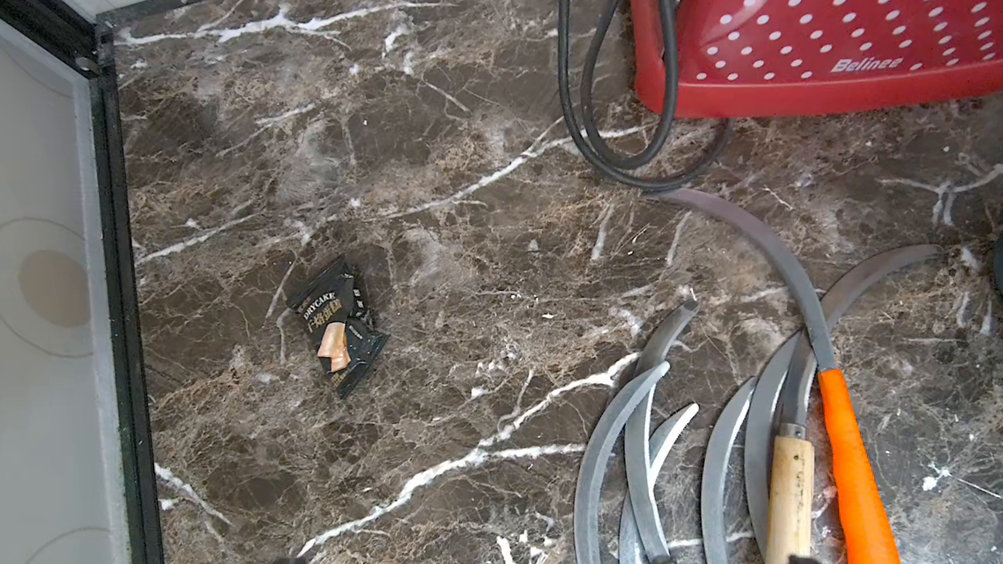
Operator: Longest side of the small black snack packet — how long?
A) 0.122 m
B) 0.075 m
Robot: B
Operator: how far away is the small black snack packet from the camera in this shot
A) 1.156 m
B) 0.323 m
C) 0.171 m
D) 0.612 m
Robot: B
